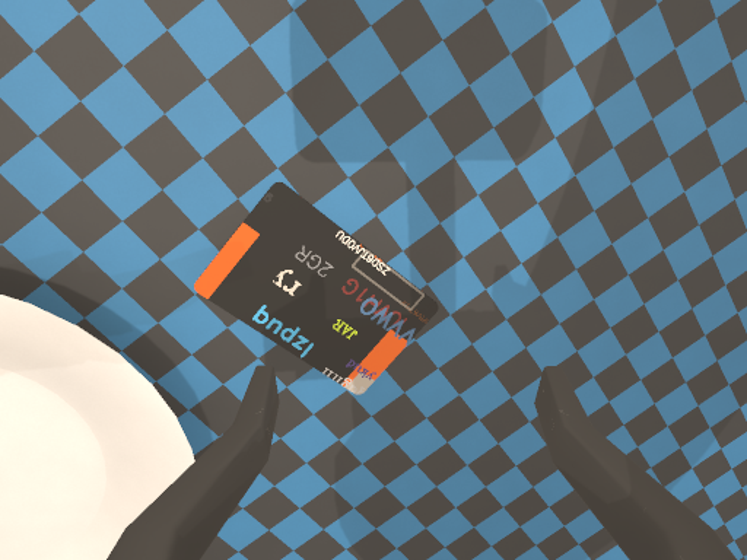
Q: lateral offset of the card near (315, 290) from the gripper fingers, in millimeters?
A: left: 32 millimeters
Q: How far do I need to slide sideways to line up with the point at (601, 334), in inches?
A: right: 3.8 inches
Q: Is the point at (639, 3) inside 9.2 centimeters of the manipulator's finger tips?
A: no
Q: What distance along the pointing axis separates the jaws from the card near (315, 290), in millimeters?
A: 82 millimeters
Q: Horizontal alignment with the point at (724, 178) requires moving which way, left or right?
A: right
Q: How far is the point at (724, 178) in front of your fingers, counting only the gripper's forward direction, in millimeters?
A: 124 millimeters
